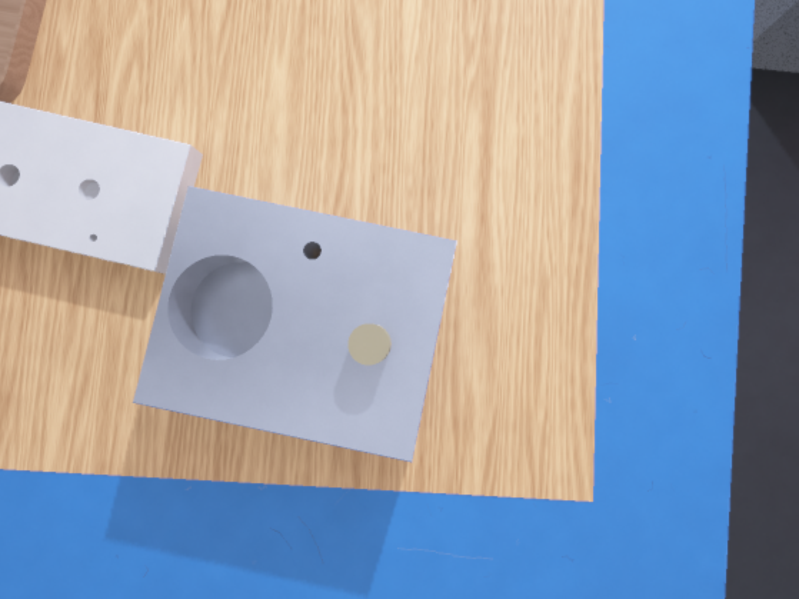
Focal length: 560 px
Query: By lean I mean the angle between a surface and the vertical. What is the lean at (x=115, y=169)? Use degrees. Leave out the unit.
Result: 90
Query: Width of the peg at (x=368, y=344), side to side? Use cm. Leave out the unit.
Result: 2.0
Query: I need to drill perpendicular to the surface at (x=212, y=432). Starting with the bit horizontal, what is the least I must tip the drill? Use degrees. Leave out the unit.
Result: 90
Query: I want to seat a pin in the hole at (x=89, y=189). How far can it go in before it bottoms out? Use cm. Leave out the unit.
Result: 0.6
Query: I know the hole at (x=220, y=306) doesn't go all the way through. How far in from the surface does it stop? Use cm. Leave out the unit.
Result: 2.9
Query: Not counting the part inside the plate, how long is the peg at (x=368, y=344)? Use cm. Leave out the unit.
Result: 1.5
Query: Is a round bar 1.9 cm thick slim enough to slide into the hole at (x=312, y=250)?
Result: Nope.
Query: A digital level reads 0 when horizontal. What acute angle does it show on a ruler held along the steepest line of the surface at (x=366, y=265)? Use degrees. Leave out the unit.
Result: 0
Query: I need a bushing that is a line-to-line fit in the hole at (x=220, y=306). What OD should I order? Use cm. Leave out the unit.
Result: 5.4
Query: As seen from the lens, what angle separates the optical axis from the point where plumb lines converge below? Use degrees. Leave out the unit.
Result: 5
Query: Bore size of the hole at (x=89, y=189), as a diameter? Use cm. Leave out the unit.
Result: 1.3
